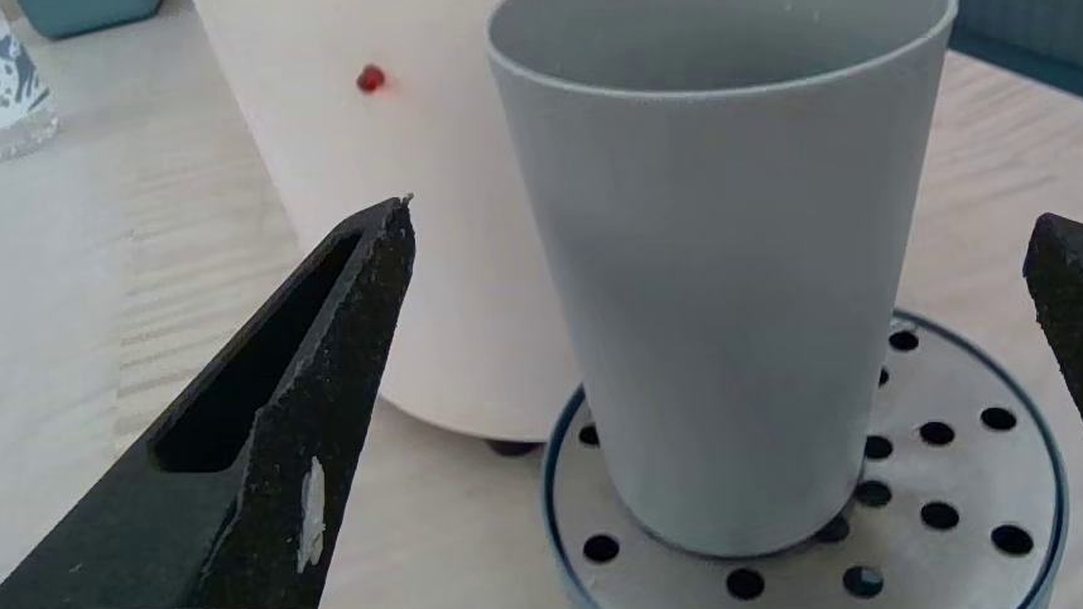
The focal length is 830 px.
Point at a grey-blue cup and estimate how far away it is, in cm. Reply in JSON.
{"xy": [721, 65], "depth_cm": 17.4}
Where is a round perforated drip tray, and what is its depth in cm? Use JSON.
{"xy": [905, 599], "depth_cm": 16.5}
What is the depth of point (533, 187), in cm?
14.4
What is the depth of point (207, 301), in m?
0.378
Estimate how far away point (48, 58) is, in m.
0.769
